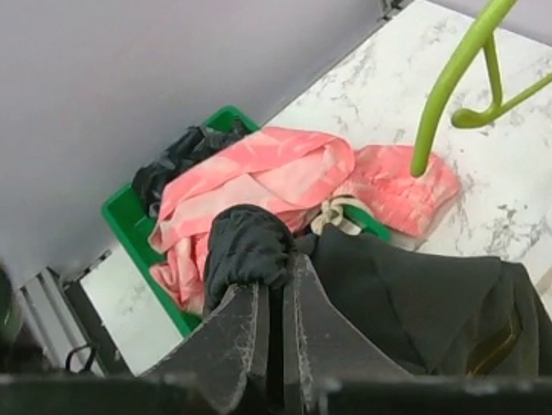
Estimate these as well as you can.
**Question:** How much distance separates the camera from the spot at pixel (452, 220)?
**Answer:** About 27.7 inches.

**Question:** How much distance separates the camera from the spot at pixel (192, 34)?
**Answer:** About 34.0 inches.

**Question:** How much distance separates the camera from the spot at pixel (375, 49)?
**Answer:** About 37.0 inches.

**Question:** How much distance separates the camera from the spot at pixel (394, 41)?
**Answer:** About 36.8 inches.

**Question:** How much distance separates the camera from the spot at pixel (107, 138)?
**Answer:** About 34.3 inches.

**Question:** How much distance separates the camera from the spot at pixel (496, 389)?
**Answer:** About 1.3 inches.

